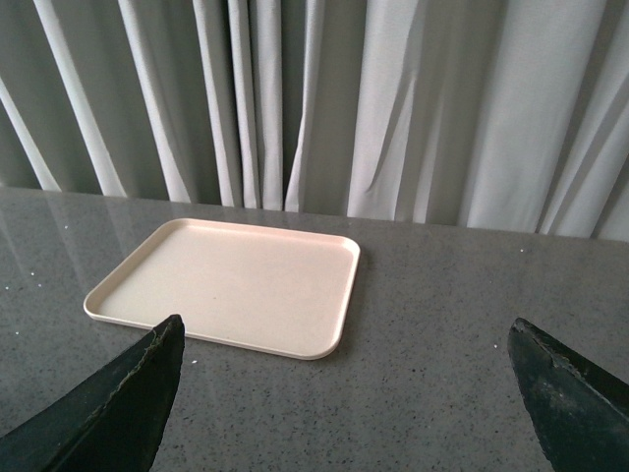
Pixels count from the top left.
Can you tell if the spot at pixel [189, 301] is closer to the camera than the spot at pixel [268, 442]? Return a boolean.
false
From this vantage point, how far off is the spot at pixel [228, 290]?
roughly 48.5cm
what is the distance from camera to the spot at pixel [392, 241] minus the distance to the spot at pixel [332, 32]
roughly 8.6cm
How far does the camera sit from the spot at pixel [564, 247]?
roughly 56.6cm
Measure the straight-line distance from the spot at pixel [392, 241] to the spot at pixel [228, 290].
roughly 25.0cm
Estimate the distance that separates the spot at pixel [564, 247] and the spot at pixel [451, 120].
roughly 25.1cm
